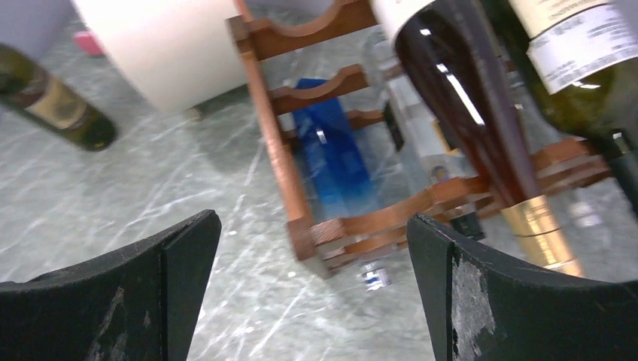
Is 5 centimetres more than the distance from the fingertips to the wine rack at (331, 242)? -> no
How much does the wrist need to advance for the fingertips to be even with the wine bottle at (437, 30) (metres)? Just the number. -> 0.163
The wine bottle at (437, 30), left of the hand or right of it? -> right
